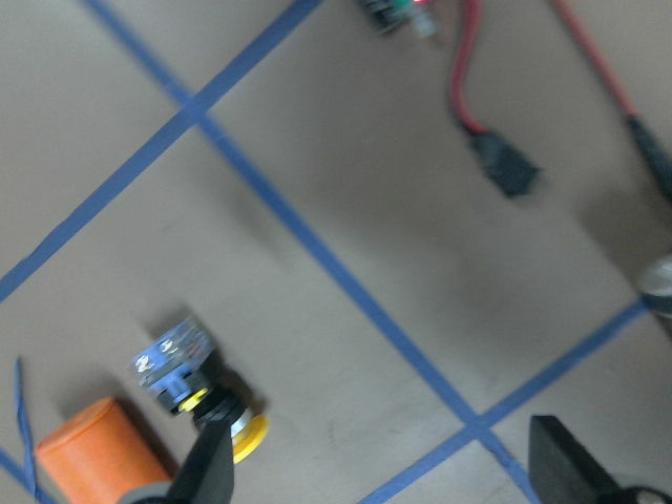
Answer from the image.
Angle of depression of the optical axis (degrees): 80 degrees
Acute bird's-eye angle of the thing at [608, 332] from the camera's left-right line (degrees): 41 degrees
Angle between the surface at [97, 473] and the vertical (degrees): 71 degrees
